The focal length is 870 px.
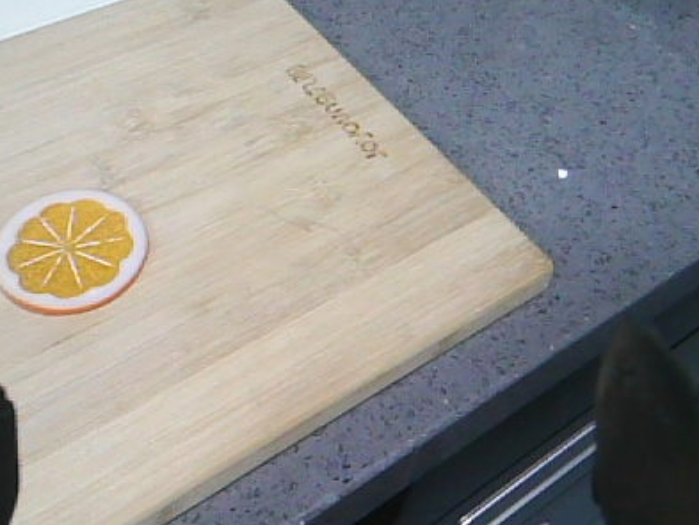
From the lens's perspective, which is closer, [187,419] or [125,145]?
[187,419]

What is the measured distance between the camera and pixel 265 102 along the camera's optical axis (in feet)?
1.291

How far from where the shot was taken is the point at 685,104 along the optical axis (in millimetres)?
421

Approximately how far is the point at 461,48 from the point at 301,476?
23.9 cm

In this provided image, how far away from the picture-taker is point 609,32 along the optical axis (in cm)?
45.1

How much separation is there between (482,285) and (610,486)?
242 millimetres

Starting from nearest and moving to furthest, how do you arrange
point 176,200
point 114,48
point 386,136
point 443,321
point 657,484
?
1. point 657,484
2. point 443,321
3. point 176,200
4. point 386,136
5. point 114,48

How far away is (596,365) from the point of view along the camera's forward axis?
1.331 feet

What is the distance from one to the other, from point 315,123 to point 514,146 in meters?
0.092

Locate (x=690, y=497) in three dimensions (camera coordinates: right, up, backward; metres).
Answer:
(0.033, -0.023, -0.086)

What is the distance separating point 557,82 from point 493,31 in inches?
1.85

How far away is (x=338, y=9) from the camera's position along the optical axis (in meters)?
0.455

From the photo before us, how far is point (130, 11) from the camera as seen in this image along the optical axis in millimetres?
427

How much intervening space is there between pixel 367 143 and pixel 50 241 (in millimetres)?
139

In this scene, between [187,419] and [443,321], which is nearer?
[187,419]

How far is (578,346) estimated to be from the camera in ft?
1.138

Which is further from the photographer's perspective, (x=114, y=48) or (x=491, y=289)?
(x=114, y=48)

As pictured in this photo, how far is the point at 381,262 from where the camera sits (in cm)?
34.5

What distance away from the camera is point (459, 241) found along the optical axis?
0.353 metres

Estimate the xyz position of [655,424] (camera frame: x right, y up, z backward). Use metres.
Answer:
(0.032, -0.017, -0.093)

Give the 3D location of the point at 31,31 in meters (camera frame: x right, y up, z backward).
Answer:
(-0.153, 0.111, -0.413)

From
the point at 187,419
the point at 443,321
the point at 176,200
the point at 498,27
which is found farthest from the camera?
the point at 498,27

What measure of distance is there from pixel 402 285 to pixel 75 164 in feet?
0.482
